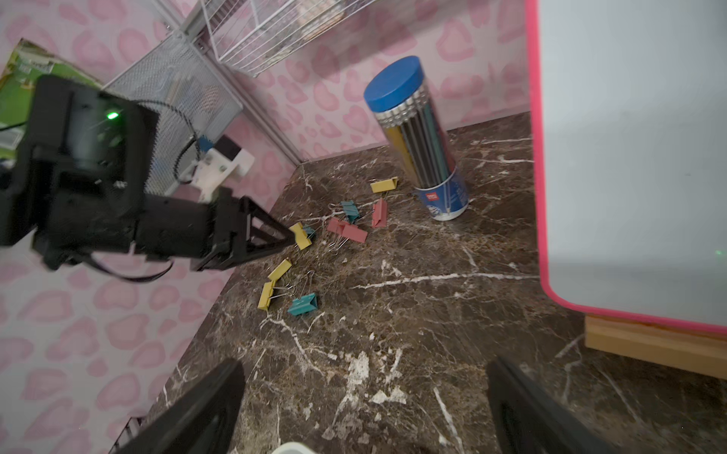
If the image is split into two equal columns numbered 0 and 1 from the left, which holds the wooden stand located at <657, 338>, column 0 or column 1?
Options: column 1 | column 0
column 1
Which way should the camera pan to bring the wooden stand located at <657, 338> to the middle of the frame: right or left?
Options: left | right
right
